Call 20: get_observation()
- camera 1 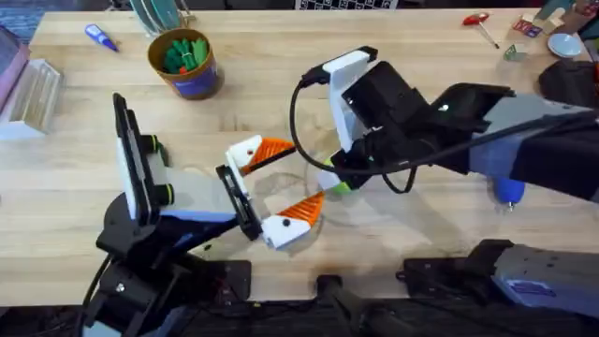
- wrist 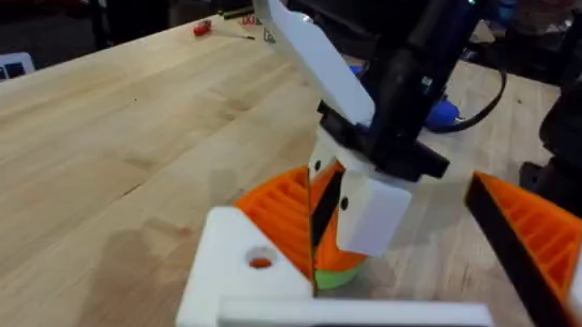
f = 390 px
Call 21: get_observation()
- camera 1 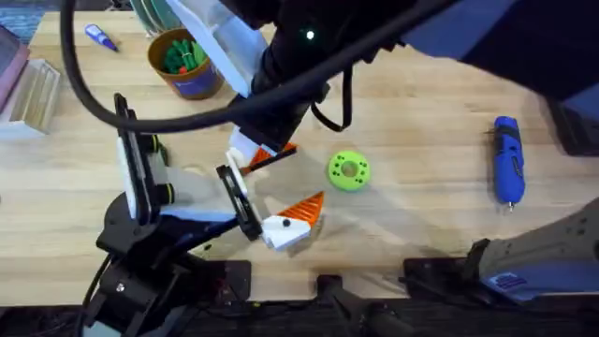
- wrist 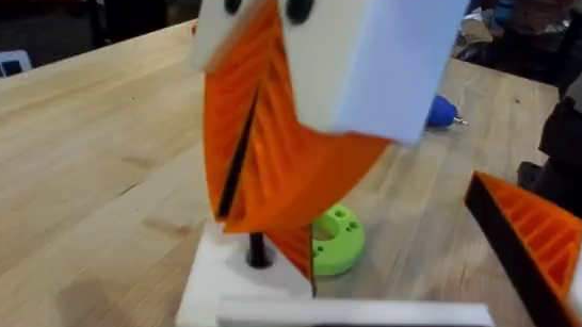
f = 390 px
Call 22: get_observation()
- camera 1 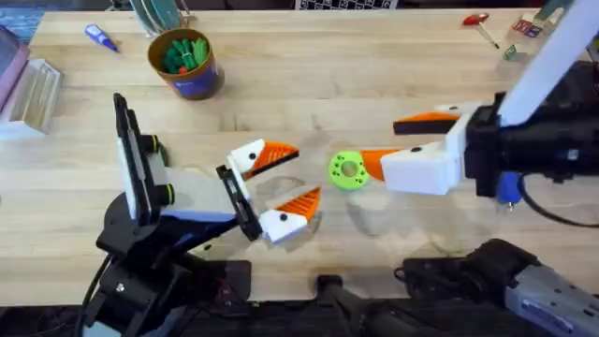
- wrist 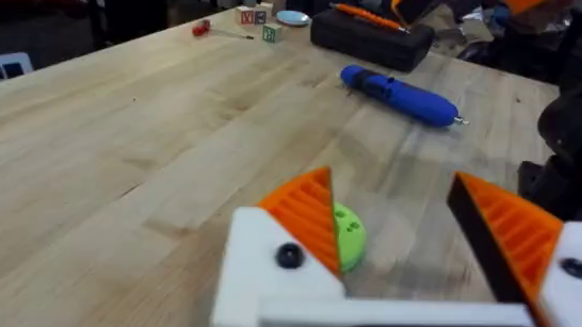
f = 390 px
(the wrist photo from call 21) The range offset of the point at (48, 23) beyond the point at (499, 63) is 134.6 cm.
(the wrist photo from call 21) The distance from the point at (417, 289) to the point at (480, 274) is 7.3 cm.
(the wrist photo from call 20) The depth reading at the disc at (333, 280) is 32.8 cm.
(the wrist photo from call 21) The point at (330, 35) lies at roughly 9.6 cm from the camera.
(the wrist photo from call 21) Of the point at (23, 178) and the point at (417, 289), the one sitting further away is the point at (23, 178).
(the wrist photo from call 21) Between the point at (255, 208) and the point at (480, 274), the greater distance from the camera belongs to the point at (480, 274).
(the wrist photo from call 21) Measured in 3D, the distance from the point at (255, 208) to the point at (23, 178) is 38.1 cm.
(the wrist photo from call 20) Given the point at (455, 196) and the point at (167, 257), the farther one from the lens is the point at (455, 196).
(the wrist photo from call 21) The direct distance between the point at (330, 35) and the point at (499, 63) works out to 182.6 cm.
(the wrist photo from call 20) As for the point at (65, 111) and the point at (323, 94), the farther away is the point at (65, 111).
